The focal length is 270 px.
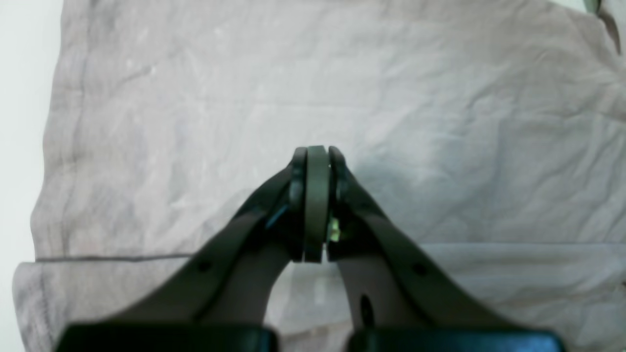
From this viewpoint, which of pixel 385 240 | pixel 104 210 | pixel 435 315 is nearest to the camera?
pixel 435 315

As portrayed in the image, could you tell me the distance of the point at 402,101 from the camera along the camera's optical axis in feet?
0.622

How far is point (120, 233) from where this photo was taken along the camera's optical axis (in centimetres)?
15.6

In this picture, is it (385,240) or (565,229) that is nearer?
(385,240)

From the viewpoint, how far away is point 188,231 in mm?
163

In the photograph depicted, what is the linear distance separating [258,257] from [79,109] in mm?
162

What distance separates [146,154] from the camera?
0.162 metres

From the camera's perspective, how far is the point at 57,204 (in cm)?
15.2

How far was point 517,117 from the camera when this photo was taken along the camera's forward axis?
0.663 feet

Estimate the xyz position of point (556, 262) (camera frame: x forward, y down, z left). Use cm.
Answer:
(19.6, 6.3, -17.9)

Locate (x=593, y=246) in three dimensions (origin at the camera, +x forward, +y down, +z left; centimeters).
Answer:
(20.1, 5.2, -21.3)

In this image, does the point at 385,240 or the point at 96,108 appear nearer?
the point at 385,240

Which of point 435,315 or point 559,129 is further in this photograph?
point 559,129

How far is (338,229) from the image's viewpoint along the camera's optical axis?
97 millimetres

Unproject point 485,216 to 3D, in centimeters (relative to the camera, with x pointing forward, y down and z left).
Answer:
(19.2, 2.8, -12.1)

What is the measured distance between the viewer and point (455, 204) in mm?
189

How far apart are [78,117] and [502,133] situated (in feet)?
0.937

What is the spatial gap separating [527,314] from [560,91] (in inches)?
6.88

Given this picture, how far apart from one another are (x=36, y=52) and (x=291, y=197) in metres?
0.192

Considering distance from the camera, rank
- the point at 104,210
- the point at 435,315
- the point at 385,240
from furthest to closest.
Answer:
the point at 104,210
the point at 385,240
the point at 435,315

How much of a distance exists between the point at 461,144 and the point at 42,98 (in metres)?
0.273

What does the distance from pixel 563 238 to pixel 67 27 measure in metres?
0.368

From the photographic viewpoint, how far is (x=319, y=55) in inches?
7.19
